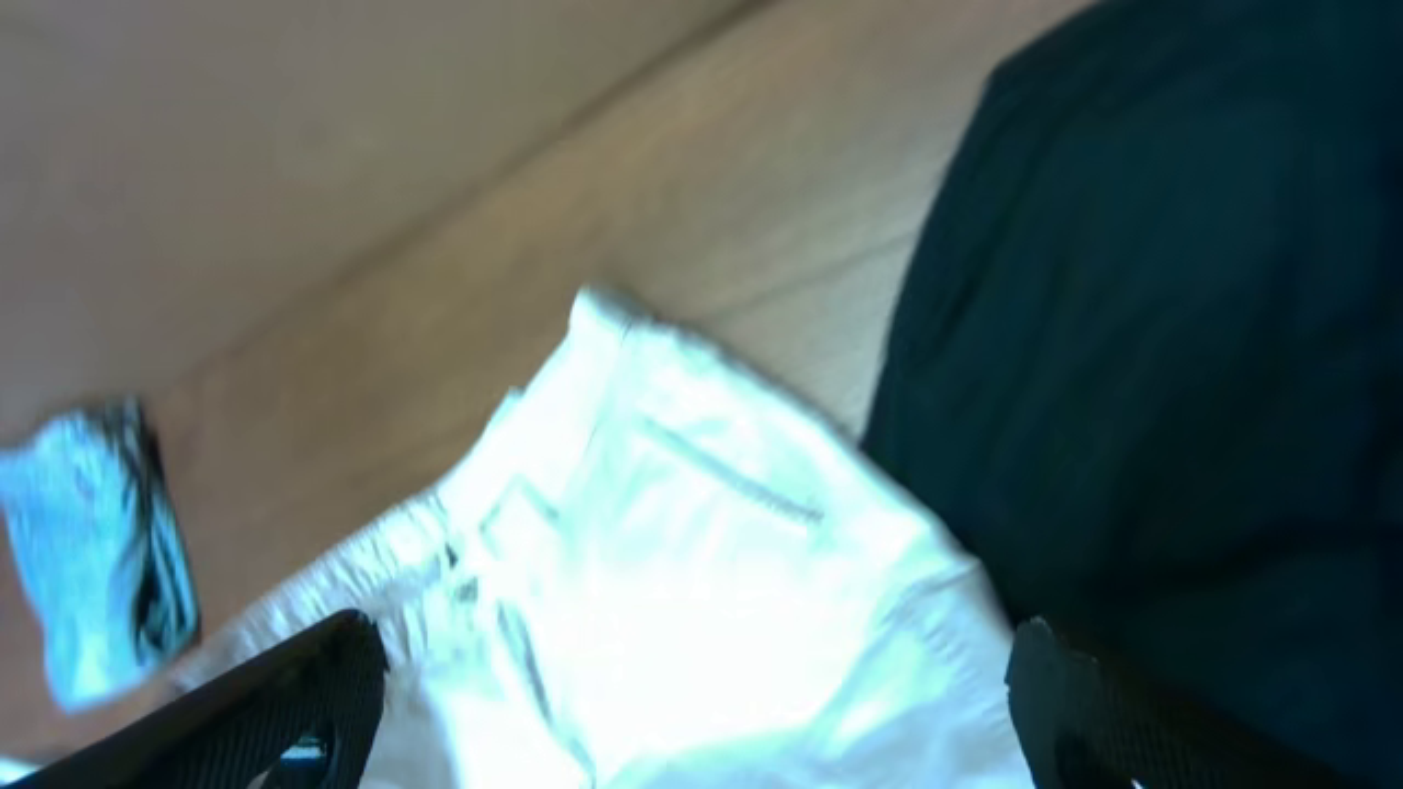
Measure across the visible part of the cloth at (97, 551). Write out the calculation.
Real span ≈ 26.5 cm
Endpoints: (61, 418), (134, 684)
Apparent span = √((134 - 61)² + (684 - 418)²) = 276 px
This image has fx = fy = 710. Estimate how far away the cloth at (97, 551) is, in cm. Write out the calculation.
Distance from the camera = focal length × real span / apparent span = 710 × 26.5 / 276 = 68.2 cm
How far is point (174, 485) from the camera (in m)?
0.69
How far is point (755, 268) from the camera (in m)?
0.42
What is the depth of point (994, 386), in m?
0.34
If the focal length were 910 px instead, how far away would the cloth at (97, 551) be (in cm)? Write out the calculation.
Distance from the camera = focal length × real span / apparent span = 910 × 26.5 / 276 = 87.4 cm
